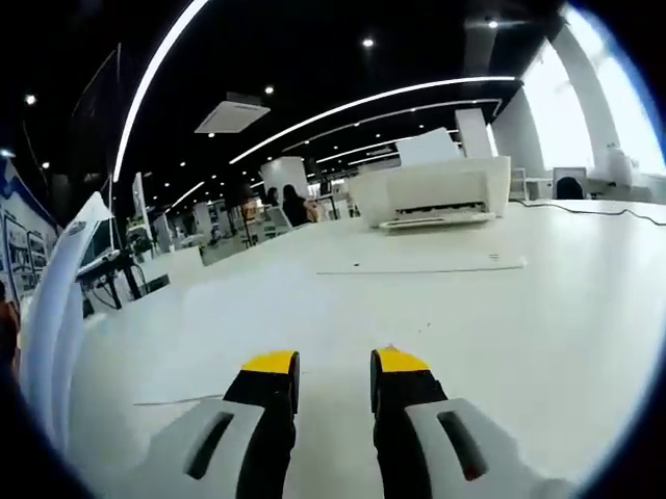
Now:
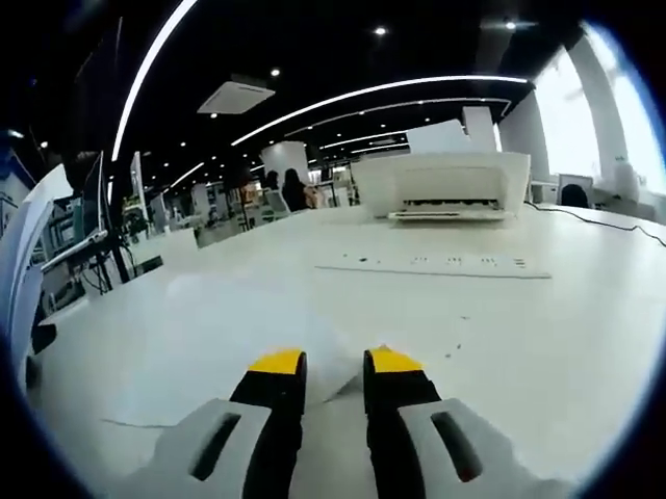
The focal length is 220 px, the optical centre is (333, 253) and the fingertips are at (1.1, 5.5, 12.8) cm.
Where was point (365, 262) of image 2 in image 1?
[364, 269]
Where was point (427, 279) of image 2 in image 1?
[421, 280]
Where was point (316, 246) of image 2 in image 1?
[319, 257]
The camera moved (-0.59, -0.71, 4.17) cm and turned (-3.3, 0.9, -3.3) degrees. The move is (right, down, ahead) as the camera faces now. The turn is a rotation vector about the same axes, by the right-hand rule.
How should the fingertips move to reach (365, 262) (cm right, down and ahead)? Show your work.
Match in image 1: (364, 269)
Lens distortion: small
Without the rotation = (364, 269) rotated by (3.3, -0.9, 3.3) degrees = (360, 258)
Shift in x = 360 - 365 = -5 px, too small to triangulate
Depth ≈ 27.4 cm
Right of the camera = (x - centre x) * depth / focal length = (365 - 333) * 27.4 / 220 = 4.0 cm
Down from the camera = (y - centre y) * depth / focal length = (262 - 253) * 27.4 / 220 = 1.1 cm
Offset = (right, down, depth) - fingertips = (4.0, 1.1, 27.4) - (1.1, 5.5, 12.8) = (2.9, -4.4, 14.6) cm
If I closed now, would that point be between the fingertips? no
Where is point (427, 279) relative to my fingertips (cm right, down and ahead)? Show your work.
Match in image 1: (421, 280)
Lens distortion: too large to triangulate
Depth ≈ 20.5 cm
Right of the camera ≈ 9.4 cm
Down from the camera ≈ 2.6 cm
Offset = (right, down, depth) - fingertips = (9.4, 2.6, 20.5) - (1.1, 5.5, 12.8) = (8.3, -2.9, 7.7) cm
If I closed now, would that point be between the fingertips? no
